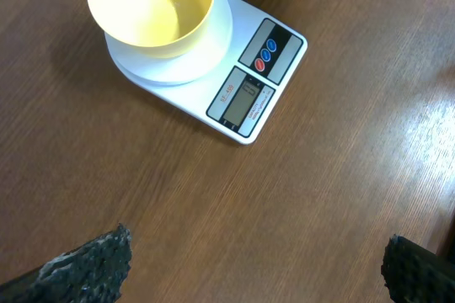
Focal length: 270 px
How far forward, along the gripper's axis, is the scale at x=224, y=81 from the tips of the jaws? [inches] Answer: 9.6 in
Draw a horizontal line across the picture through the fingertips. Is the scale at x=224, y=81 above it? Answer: yes
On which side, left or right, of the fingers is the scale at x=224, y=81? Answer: left
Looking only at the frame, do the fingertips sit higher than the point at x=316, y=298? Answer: yes
